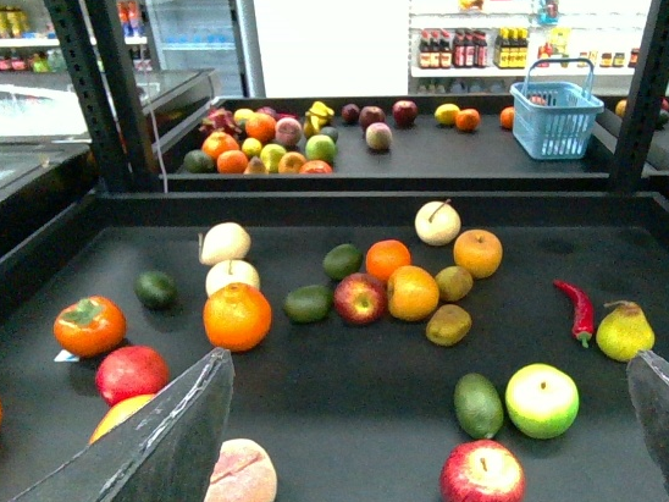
**Question:** If I'm looking through this camera, how far away is the red apple at pixel (x=482, y=485)?
**Answer:** around 0.454 meters

**Question:** Work out how much the end effector should move sideways and vertically to point at the red apple at pixel (x=482, y=485).
**Answer:** right 0.081 meters and down 0.342 meters

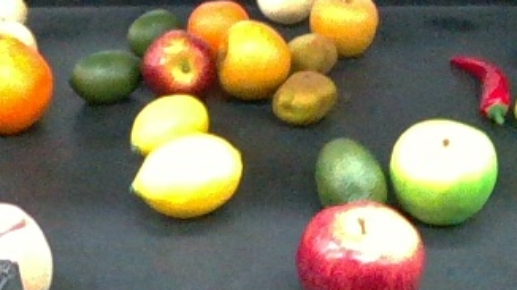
**Question:** If I'm looking through this camera, how far away is the green apple at pixel (x=444, y=170)?
**Answer:** around 0.499 meters

